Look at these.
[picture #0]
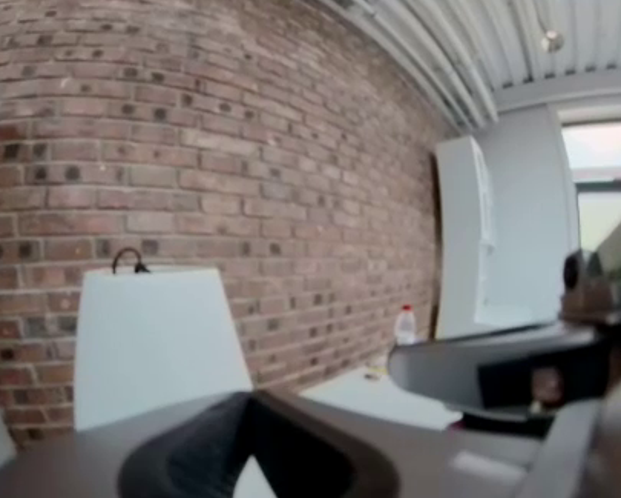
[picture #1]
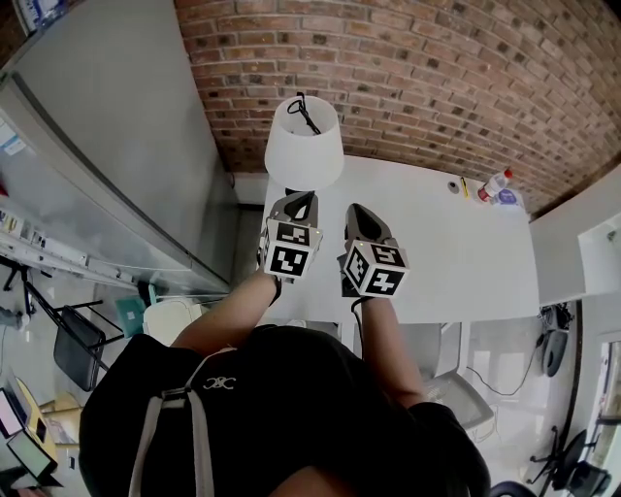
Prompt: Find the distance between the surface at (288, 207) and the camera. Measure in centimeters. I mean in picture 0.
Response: 73.3 centimetres

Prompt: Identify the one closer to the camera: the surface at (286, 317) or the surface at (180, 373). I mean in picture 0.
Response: the surface at (180, 373)

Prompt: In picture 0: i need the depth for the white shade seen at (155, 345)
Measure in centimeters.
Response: 14.0 centimetres

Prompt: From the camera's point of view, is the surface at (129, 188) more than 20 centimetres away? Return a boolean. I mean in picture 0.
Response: true

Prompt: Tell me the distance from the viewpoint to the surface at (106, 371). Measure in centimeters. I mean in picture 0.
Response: 11.7 centimetres

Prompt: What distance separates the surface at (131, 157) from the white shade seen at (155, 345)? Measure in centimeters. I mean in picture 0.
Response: 50.4 centimetres

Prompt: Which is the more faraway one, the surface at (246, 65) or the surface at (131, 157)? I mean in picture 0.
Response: the surface at (246, 65)

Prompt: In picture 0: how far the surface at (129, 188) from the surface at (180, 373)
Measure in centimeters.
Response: 47.9 centimetres

